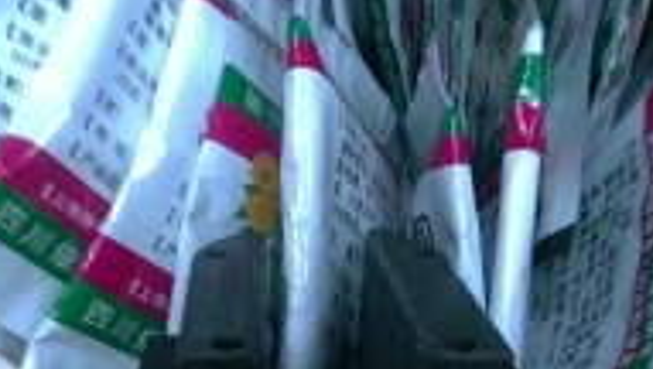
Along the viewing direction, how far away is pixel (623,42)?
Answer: 12.0 centimetres
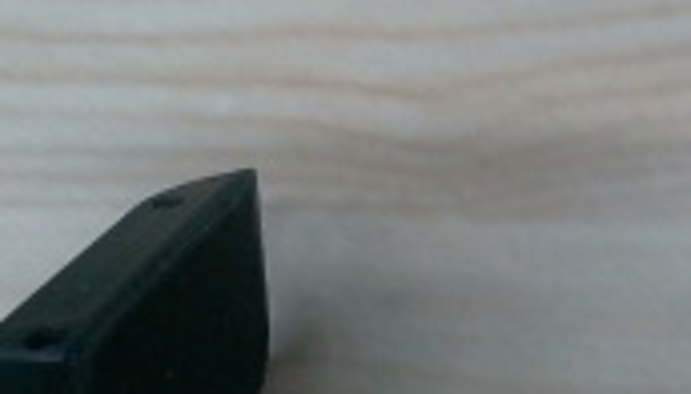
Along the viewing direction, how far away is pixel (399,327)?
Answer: 10.9 centimetres
